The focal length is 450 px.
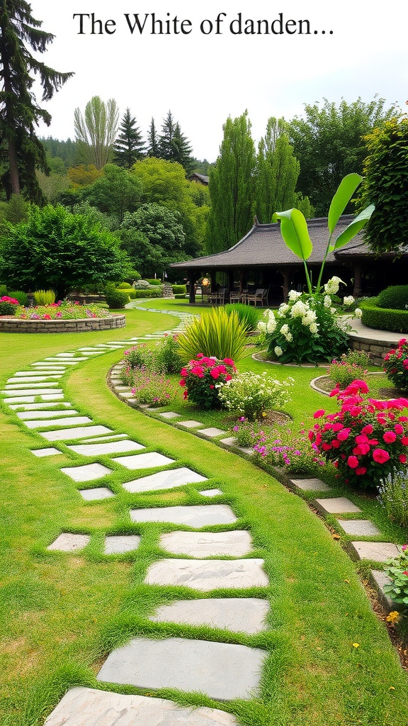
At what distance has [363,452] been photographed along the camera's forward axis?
128 inches

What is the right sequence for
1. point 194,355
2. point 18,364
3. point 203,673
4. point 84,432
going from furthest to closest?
point 18,364
point 194,355
point 84,432
point 203,673

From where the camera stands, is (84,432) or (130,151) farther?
(130,151)

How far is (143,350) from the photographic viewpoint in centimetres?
820

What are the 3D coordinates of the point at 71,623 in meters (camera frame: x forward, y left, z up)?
(2.11, 0.63, -1.23)

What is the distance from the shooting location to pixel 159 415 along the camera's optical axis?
18.7 feet

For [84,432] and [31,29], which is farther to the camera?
[31,29]

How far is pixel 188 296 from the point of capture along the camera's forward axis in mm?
31984

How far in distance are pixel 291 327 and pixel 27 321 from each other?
8835 millimetres

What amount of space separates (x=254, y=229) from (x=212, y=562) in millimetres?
24938

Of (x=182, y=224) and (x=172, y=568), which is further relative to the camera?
(x=182, y=224)

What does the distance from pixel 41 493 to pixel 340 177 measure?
122 ft

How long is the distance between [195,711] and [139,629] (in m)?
0.49

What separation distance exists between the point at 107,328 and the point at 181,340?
814cm

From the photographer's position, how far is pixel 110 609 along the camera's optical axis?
2189 millimetres

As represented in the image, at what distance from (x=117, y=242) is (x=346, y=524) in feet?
56.4

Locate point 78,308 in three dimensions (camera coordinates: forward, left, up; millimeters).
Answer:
(15234, 4295, 1851)

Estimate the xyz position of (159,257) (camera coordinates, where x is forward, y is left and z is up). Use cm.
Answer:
(3600, 357, 855)

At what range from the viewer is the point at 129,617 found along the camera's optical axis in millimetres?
2098

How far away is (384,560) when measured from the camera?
2.58 metres

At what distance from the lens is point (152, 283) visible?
3522 centimetres

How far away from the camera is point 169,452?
4312 millimetres

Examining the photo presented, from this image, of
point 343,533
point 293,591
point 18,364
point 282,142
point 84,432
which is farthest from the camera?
point 282,142
